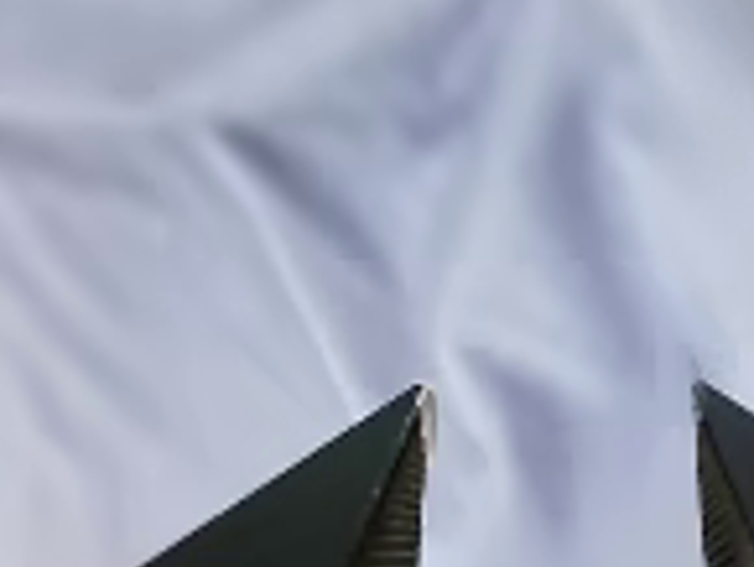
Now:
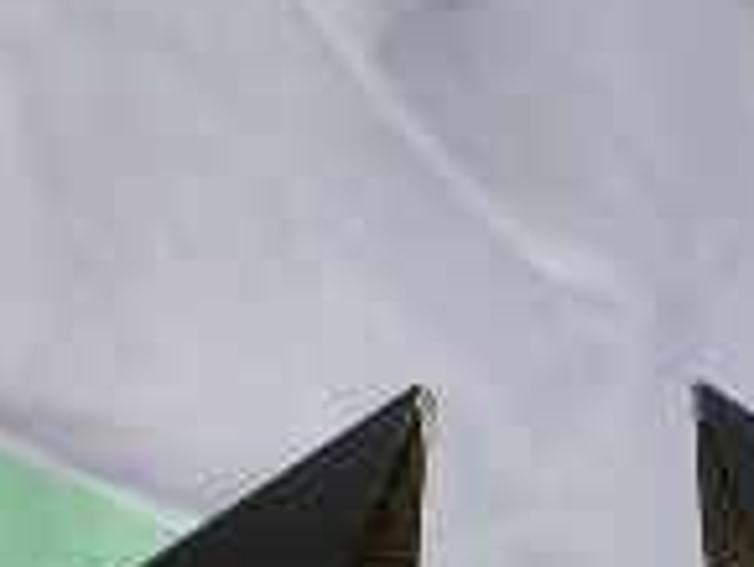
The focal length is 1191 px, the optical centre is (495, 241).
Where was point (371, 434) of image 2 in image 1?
on the gripper
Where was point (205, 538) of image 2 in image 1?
on the gripper
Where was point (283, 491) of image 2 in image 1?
on the gripper
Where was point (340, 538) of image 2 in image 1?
on the gripper
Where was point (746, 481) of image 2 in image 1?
on the gripper
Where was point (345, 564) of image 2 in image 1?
on the gripper
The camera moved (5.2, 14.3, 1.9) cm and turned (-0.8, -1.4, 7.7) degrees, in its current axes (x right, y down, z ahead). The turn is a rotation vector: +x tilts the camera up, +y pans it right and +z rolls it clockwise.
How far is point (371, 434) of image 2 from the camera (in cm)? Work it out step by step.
Same point in image 1: it moves with the camera, so can't triangulate
Depth by eye ≈ 14.8 cm
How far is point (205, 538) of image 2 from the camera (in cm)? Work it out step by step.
Same point in image 1: it moves with the camera, so can't triangulate
Depth by eye ≈ 11.7 cm
